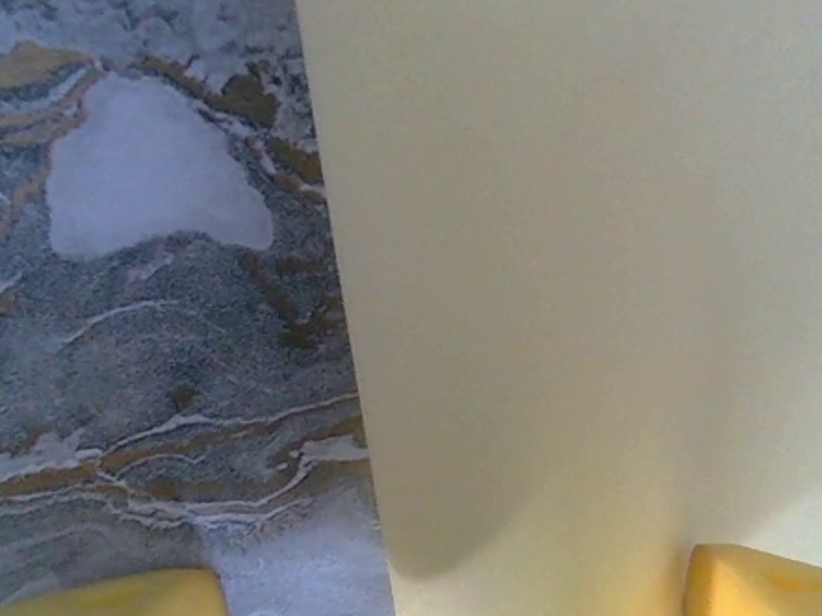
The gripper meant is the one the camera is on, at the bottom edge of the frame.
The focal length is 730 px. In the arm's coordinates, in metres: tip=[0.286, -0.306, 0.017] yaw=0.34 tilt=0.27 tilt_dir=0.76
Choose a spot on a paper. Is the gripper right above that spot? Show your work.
Paper: pixel (646, 240)
Spot straight below the gripper: (437, 574)
Error right in the image ≈ 0.026 m
Error up in the image ≈ 0.043 m
Image right, in the arm's axes = (cos(yaw), sin(yaw)) = (cos(0.34), sin(0.34)) = (0.943, 0.333)
Image up, in the arm's axes = (-sin(yaw), cos(yaw)) = (-0.333, 0.943)
Move = error right · image right + error up · image up = 0.026 · (0.943, 0.333) + 0.043 · (-0.333, 0.943) = (0.010, 0.049) m
Target = tip + move = (0.286, -0.306) + (0.010, 0.049) = (0.296, -0.257) m
Distance to move = √(0.010² + 0.049²) = 0.050 m
Lined up (within 0.02 m)? 0.050 ≥ 0.02, so no
